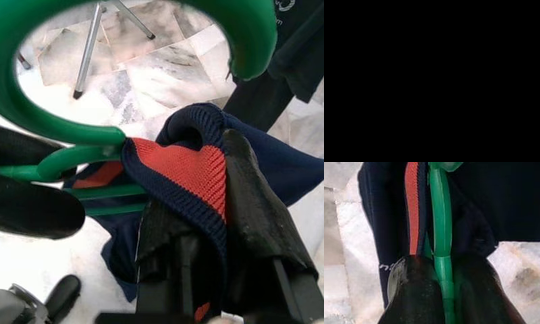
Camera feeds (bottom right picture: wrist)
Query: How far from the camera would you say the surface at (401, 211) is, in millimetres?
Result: 117 mm
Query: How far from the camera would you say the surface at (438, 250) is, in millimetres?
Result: 87 mm
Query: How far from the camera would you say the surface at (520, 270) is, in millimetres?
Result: 851 mm
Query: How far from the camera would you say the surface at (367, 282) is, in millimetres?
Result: 847 mm
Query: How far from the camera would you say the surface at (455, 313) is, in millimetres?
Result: 72 mm
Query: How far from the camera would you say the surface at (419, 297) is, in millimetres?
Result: 68 mm
